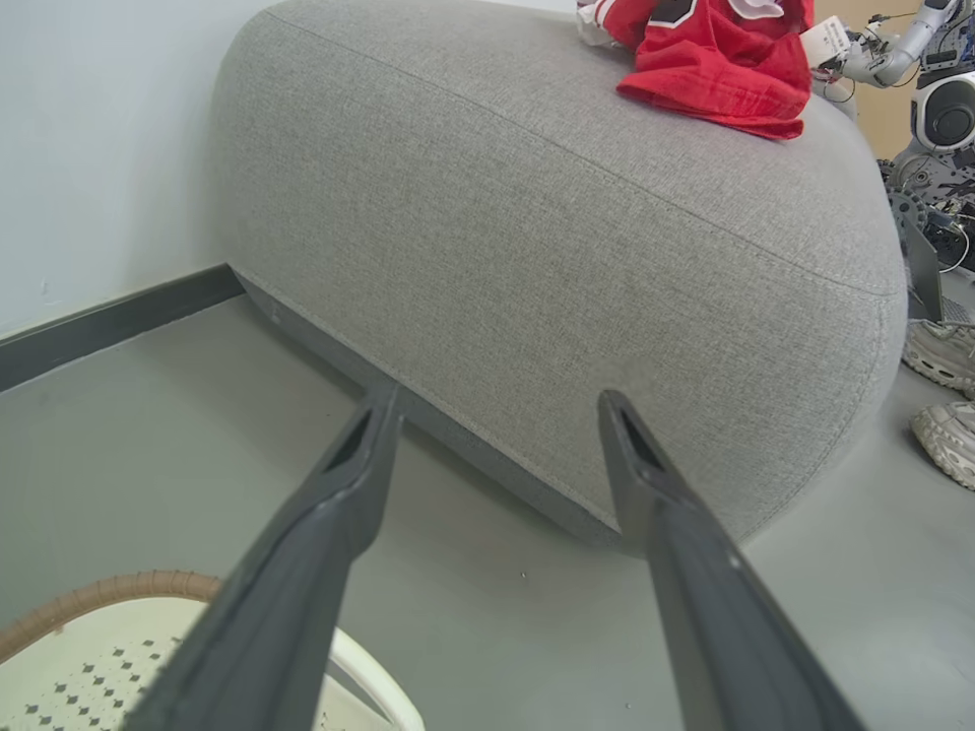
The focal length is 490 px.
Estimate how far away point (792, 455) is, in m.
0.29
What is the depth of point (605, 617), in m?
0.43
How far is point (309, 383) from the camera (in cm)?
50.9
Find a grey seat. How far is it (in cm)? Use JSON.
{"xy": [525, 242], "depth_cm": 29.7}
